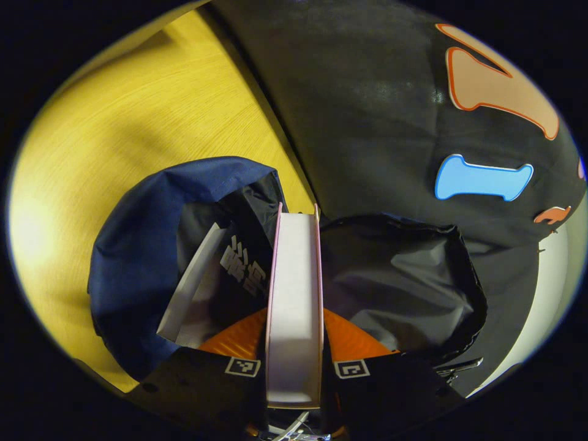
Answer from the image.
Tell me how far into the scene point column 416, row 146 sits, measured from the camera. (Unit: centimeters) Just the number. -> 27.1
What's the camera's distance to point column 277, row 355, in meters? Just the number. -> 0.086
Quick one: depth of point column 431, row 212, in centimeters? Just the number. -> 45.4
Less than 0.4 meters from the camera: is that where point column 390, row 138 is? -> yes
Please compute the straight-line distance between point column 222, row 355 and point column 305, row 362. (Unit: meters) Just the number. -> 0.048
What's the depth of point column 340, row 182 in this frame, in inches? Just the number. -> 17.5
